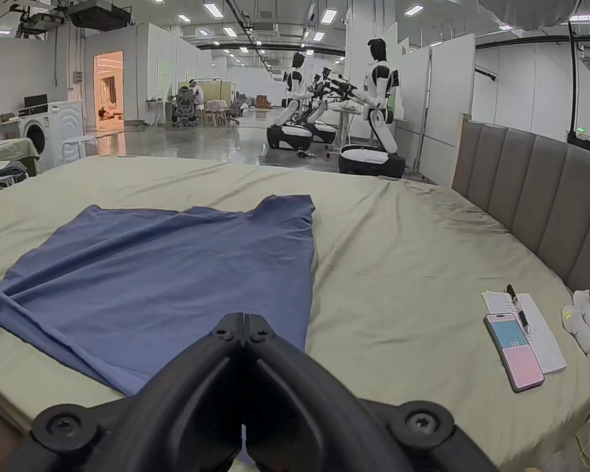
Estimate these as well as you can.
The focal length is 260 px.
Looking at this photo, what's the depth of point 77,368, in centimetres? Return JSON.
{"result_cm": 20.4}

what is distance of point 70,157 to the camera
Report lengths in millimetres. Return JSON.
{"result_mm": 1852}

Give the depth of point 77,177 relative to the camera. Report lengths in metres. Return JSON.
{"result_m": 0.776}

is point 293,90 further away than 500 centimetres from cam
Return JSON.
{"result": false}

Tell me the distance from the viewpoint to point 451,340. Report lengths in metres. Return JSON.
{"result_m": 0.354}

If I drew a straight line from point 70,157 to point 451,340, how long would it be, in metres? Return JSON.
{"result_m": 3.043}

